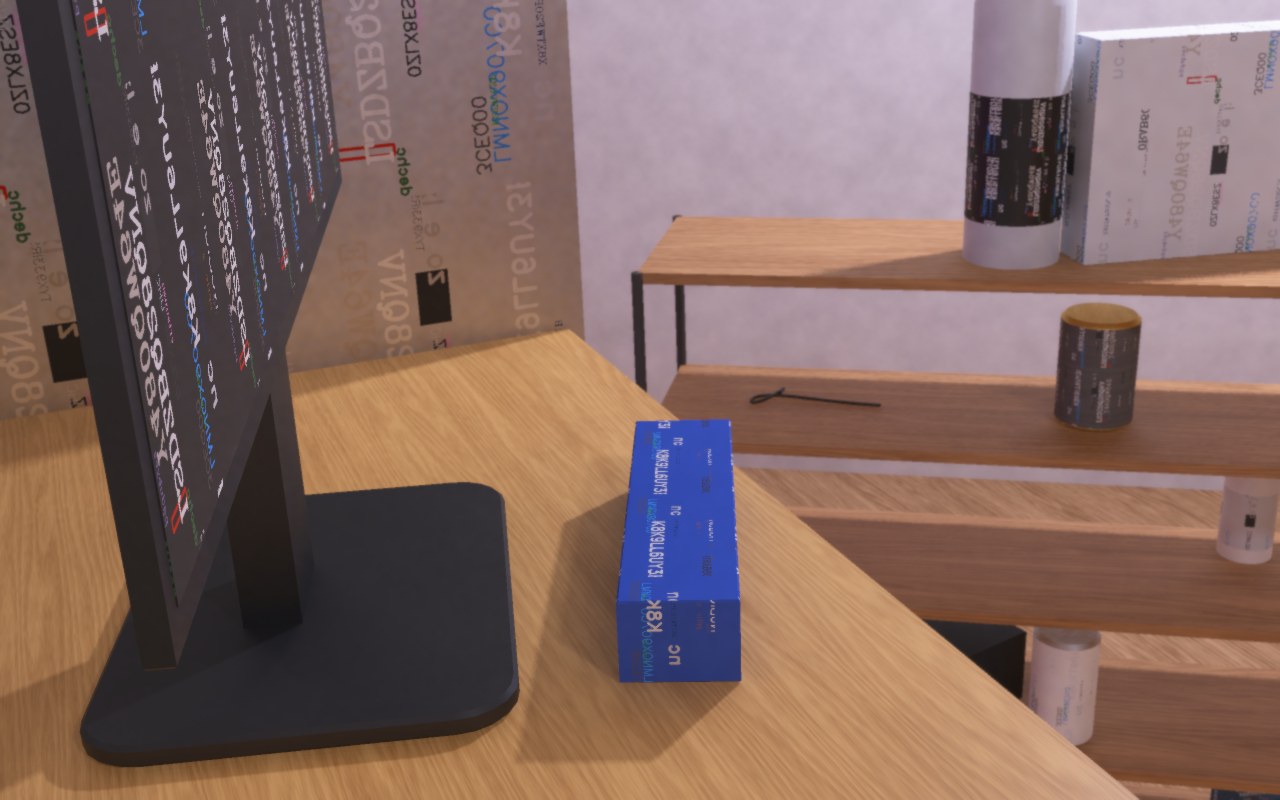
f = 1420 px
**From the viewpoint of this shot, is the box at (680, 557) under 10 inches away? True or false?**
False.

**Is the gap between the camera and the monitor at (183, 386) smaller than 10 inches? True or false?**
False.

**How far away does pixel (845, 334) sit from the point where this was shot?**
112.3 inches.

